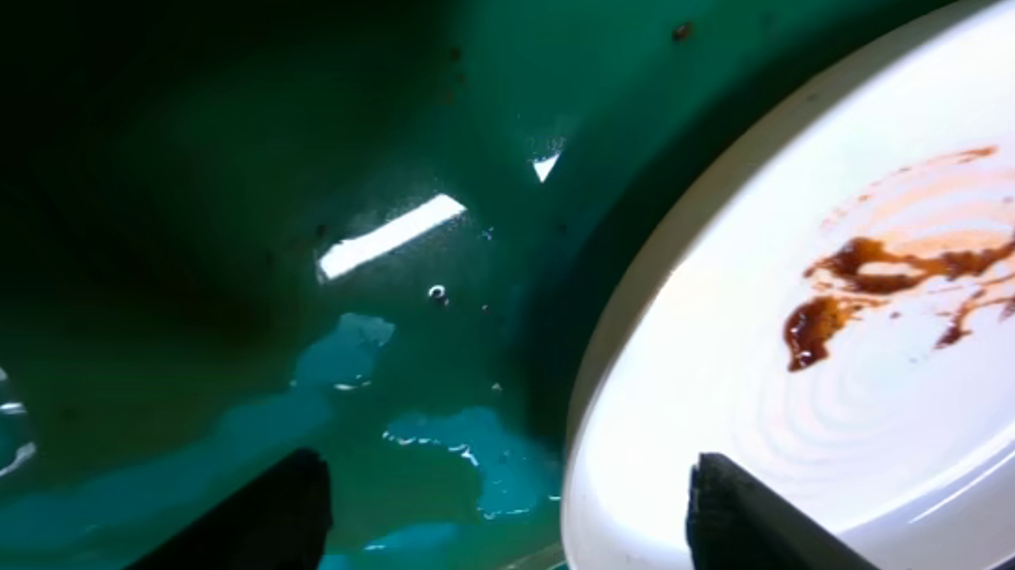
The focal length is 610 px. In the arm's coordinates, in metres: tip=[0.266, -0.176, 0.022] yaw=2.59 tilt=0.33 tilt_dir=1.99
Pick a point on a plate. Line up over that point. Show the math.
Plate: at (847, 336)
Where the gripper would land: (464, 356)
Error right in the image ≈ 0.091 m
Error up in the image ≈ -0.014 m (as if seen from straight overhead; perspective puts the point's pixel above the landing spot)
Image right, in the arm's axes = (cos(yaw), sin(yaw)) = (cos(2.59), sin(2.59)) = (-0.852, 0.524)
Image up, in the arm's axes = (-sin(yaw), cos(yaw)) = (-0.524, -0.852)
Move = error right × image right + error up × image up = 0.091 × (-0.852, 0.524) + (-0.014) × (-0.524, -0.852) = (-0.070, 0.060) m
Goal = tip + move = (0.266, -0.176) + (-0.070, 0.060) = (0.196, -0.116) m
Distance to move = √((-0.070)² + 0.060²) = 0.092 m
Lined up already (within 0.02 m)? 0.092 ≥ 0.02, so no
